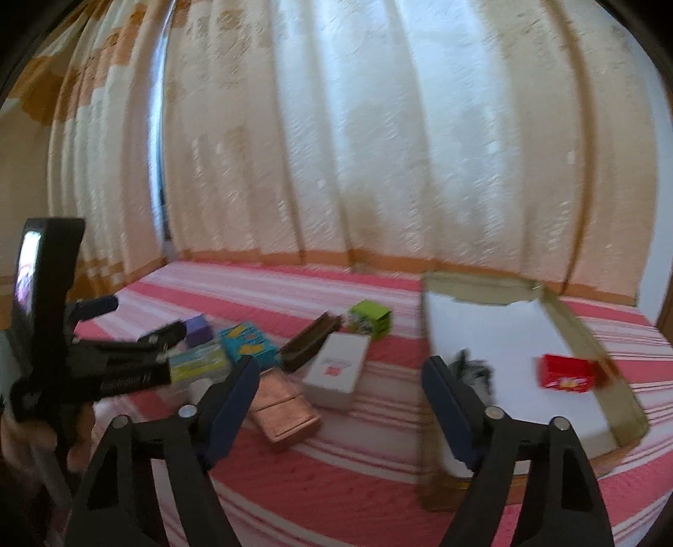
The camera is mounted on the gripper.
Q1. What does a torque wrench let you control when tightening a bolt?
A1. How much torque is applied

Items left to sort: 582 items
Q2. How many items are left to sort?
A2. 582 items

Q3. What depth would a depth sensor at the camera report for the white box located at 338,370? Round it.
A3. approximately 21 cm

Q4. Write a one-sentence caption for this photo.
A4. A gripper reaches over a striped tablecloth scattered with small boxes, beside a shallow bin holding a red packet.

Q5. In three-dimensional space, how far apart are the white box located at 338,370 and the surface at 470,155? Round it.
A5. approximately 36 cm

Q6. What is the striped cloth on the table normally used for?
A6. Covering and protecting a table

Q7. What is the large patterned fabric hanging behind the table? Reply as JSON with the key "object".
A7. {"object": "curtain"}

